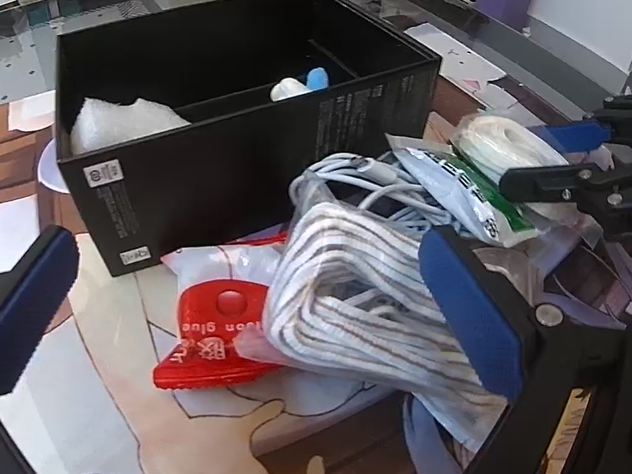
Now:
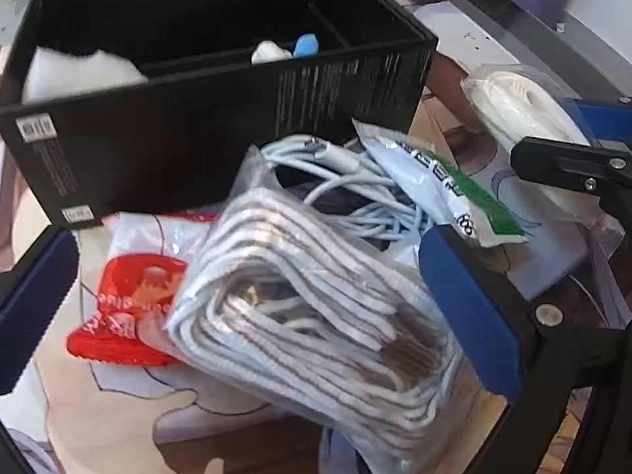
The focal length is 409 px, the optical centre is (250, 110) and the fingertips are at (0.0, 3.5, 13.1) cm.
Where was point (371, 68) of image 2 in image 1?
[391, 90]
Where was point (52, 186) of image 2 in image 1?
[112, 230]
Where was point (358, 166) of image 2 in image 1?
[396, 177]
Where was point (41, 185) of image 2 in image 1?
[100, 230]
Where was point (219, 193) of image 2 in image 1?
[265, 219]
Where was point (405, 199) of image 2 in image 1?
[436, 199]
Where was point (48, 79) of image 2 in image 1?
[104, 127]
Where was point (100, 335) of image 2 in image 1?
[188, 362]
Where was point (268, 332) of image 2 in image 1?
[359, 321]
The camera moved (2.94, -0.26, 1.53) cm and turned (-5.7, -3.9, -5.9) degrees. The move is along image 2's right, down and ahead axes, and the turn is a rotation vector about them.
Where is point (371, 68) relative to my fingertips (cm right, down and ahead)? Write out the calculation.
In image 1: (391, 90)
Lens distortion: small
Corrected for the turn = (391, 90) rotated by (5.7, 3.9, 5.9) degrees = (428, 65)
Shift in x = 428 - 371 = 57 px
Pixels from centre = 428 - 250 = 178 px
Depth = (focal length * move right - pixels from centre * move ahead) / shift = (409 * 2.94 - 178 * 1.53) / 57 = (1202.46 - 272.34) / 57 = 930.12 / 57 = 16.3 cm
Right of the camera: about 5.0 cm
Down from the camera: about -1.7 cm
Offset = (right, down, depth) - fingertips = (5.0, -1.7, 16.3) - (0.0, 3.5, 13.1) = (5.0, -5.2, 3.2) cm
Between the fingers? no
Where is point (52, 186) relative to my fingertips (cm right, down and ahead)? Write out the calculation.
In image 1: (112, 230)
Lens distortion: too large to triangulate
Depth: about 14.6 cm
Right of the camera: about -7.9 cm
Down from the camera: about 3.0 cm
Offset = (right, down, depth) - fingertips = (-7.9, 3.0, 14.6) - (0.0, 3.5, 13.1) = (-7.9, -0.5, 1.5) cm
Between the fingers? no
